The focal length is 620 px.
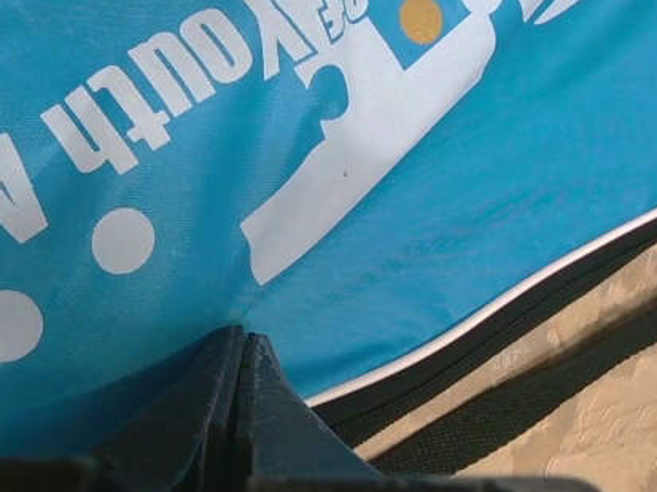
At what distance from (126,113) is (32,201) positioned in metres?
0.03

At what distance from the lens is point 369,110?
0.491ft

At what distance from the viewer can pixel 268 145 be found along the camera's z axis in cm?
13.7

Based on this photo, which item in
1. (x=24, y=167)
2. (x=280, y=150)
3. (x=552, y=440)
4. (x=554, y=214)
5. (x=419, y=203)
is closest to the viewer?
(x=24, y=167)

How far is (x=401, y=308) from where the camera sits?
16.7 centimetres

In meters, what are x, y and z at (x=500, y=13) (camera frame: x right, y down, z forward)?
(0.044, -0.060, 0.164)

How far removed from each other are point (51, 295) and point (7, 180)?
2.4 cm

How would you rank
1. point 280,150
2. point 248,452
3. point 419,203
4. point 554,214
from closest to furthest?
point 248,452 → point 280,150 → point 419,203 → point 554,214

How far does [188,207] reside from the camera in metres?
0.13

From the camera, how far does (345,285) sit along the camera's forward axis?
15.7 centimetres

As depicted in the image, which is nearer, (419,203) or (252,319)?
(252,319)

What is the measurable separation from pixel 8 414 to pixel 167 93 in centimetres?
7.2

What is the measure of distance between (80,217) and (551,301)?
0.15 meters

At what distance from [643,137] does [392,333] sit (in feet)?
0.36

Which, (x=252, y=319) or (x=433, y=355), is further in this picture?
(x=433, y=355)

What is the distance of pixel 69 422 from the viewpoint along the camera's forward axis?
0.408 ft

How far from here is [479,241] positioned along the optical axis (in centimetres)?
17.9

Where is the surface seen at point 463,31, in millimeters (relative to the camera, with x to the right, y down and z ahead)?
(34, -54, 159)

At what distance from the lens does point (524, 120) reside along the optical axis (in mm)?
180

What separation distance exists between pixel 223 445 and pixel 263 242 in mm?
65

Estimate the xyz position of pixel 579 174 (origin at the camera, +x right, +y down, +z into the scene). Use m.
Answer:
(0.076, -0.022, 0.194)

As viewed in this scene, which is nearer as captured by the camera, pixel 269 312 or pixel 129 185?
pixel 129 185

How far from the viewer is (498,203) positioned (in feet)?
0.59
